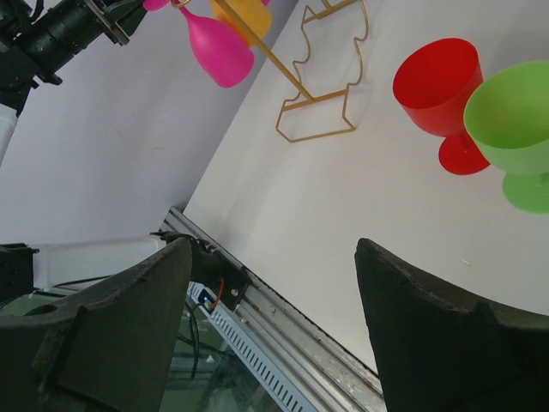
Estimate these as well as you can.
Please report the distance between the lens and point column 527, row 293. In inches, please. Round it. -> 14in
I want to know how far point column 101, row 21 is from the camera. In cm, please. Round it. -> 45cm
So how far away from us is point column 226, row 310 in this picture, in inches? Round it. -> 25in
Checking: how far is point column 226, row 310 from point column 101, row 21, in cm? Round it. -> 51cm
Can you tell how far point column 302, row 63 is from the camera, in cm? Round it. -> 77cm
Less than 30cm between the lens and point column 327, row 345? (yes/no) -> No
